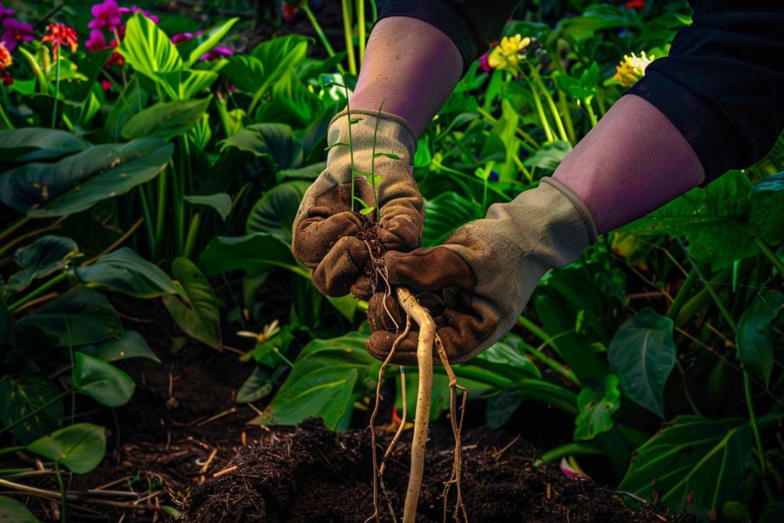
larger camera distance the glove cuff at <364, 137> or the heart-shaped leaf at <74, 447>: The heart-shaped leaf
larger camera distance the plant stem at <55, 91> or the garden glove at <481, 272>: The plant stem
larger camera distance the surface at <603, 167> or the surface at <78, 76>: The surface at <78, 76>
larger camera distance the surface at <320, 398> or the surface at <754, 209>: The surface at <320, 398>
d(the garden glove at <481, 272>, the surface at <78, 76>): 92.9 cm
Euclidean distance the plant stem at <55, 91> to the surface at <320, 398>: 60.1 cm
